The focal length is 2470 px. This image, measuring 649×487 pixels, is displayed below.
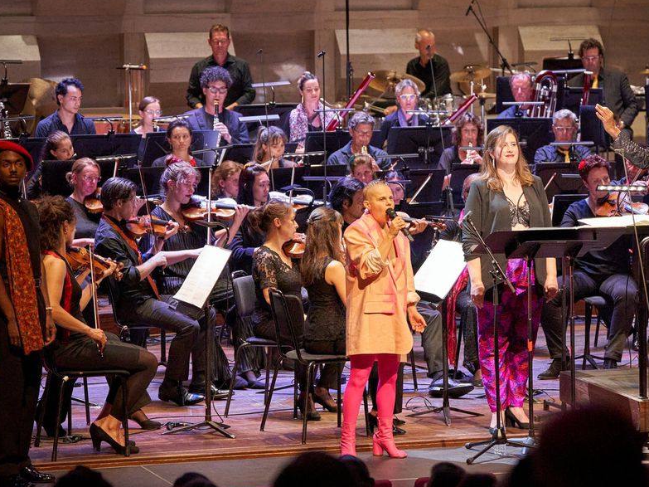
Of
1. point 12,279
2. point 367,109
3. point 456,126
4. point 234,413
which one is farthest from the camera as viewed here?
point 367,109

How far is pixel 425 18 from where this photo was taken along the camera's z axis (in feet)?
91.4

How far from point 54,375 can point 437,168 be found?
7150 millimetres

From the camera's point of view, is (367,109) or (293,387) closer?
(293,387)

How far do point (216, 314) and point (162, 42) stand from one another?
10.7m

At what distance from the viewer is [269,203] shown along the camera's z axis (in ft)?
46.5

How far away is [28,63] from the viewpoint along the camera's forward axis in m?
25.8

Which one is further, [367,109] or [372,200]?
[367,109]

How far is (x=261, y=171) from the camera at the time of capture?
17.1 m

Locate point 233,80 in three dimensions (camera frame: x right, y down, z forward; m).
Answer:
(-0.85, -1.51, 22.99)

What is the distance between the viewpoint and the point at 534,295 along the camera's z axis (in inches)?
503

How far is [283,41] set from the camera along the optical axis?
90.6 ft

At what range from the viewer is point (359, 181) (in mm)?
15693

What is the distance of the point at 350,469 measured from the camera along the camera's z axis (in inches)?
204

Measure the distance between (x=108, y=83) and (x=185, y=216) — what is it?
11.5 meters

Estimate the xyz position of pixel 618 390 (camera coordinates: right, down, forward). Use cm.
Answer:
(137, 68, 1143)

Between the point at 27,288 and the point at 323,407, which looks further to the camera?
the point at 323,407

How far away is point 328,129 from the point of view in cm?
2138

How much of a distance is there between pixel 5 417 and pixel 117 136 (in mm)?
6476

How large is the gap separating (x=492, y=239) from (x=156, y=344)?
26.9 feet

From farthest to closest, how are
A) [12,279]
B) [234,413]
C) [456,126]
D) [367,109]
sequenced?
1. [367,109]
2. [456,126]
3. [234,413]
4. [12,279]

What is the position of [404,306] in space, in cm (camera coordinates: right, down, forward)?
(39, 30, 1184)

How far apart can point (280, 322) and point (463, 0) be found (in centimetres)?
1444
